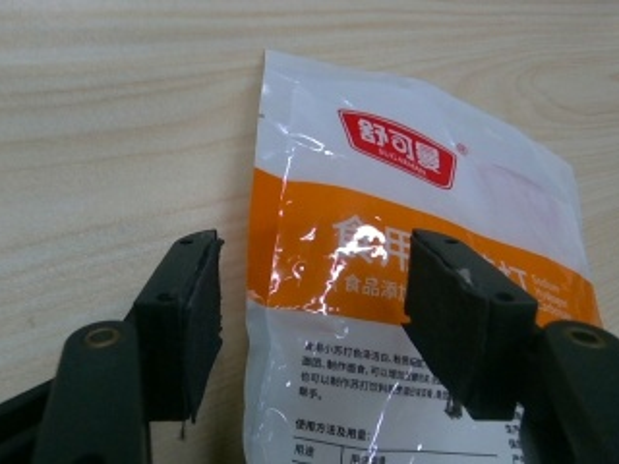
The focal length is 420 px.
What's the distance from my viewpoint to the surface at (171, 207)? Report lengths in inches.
4.7 inches
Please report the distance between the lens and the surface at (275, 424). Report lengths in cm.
8.9 centimeters
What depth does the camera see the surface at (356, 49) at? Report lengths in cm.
16.9 centimeters
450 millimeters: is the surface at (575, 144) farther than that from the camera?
no
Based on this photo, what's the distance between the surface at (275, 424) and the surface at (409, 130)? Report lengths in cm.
10.2 centimeters
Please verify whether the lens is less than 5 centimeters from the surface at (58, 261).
no
